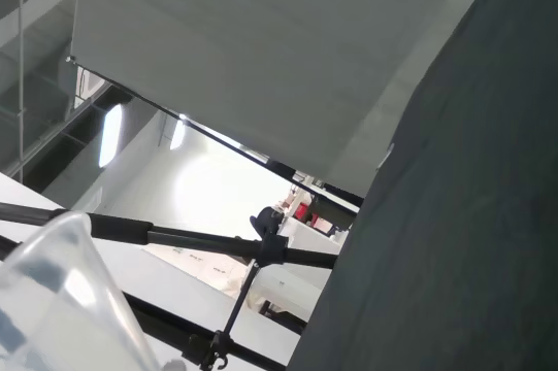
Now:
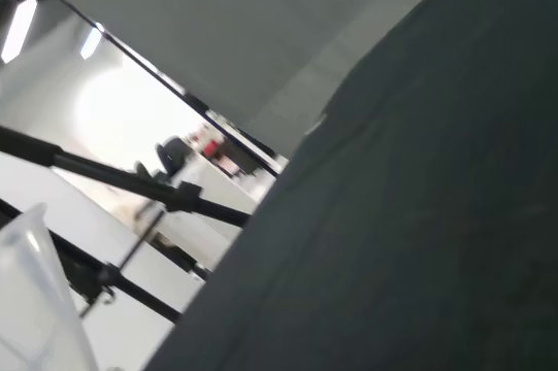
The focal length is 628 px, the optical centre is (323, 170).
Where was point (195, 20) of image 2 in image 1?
[261, 88]
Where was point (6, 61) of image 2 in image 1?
[104, 166]
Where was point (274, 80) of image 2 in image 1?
[346, 128]
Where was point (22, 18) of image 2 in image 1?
[111, 124]
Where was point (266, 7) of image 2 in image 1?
[324, 61]
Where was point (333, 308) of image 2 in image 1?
[417, 313]
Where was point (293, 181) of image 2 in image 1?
[372, 208]
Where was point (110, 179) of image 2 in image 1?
[200, 244]
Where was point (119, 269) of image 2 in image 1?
[227, 334]
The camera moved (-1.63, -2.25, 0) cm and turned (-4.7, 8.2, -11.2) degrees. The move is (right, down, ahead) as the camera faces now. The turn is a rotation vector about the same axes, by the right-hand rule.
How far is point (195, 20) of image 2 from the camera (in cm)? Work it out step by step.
Match in image 1: (261, 88)
Lens distortion: small
Corrected for the turn = (261, 88) rotated by (4.7, -8.2, 11.2) degrees = (190, 13)
Shift in y = 13 - 20 = -7 px, too small to triangulate
Depth by eye: about 180.6 cm
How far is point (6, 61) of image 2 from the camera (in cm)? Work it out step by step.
Match in image 1: (104, 166)
Lens distortion: small
Corrected for the turn = (104, 166) rotated by (4.7, -8.2, 11.2) degrees = (6, 58)
Shift in y = 58 - 61 = -3 px, too small to triangulate
Depth by eye: about 494.2 cm
